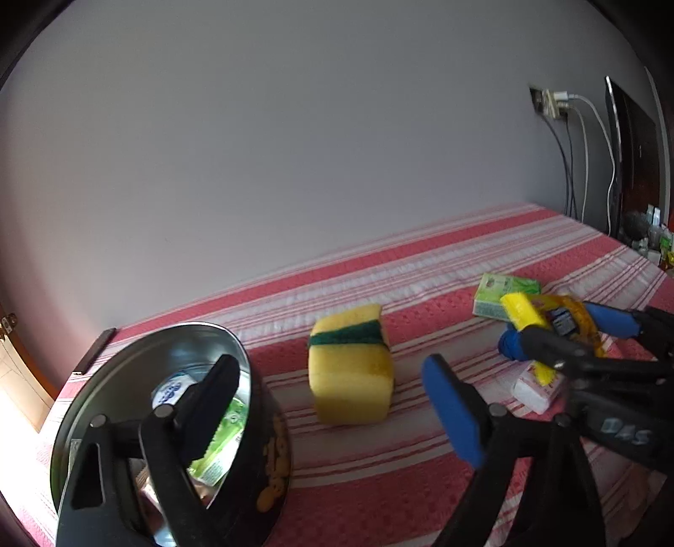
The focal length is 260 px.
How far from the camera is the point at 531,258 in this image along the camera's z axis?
23.9cm

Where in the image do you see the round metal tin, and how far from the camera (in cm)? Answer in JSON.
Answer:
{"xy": [127, 379], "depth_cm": 19.9}

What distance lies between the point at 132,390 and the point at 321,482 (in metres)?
0.22

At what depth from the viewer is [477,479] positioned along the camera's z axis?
42 mm

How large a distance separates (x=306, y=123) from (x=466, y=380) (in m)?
0.35

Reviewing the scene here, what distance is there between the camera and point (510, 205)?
376 millimetres

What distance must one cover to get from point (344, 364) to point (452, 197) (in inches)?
14.25

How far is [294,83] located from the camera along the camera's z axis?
0.27 m

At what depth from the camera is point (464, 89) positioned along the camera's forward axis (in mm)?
270

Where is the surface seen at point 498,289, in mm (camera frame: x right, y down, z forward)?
(148, 3, 193)

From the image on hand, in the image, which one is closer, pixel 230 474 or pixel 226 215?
pixel 230 474

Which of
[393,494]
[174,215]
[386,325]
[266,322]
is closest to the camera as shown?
[393,494]

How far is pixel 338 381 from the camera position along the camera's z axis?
12.9 cm

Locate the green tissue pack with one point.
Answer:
(501, 290)

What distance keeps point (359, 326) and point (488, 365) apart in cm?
10.6

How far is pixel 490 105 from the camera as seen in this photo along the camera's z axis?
0.28 m

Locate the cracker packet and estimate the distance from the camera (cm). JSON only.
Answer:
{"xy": [548, 320], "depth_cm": 10.7}

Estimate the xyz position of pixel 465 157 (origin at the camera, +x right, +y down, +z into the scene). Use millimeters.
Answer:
(217, -205, 336)

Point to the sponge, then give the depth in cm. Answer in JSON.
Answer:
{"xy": [350, 366], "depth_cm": 12.9}

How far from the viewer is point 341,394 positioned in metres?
0.13
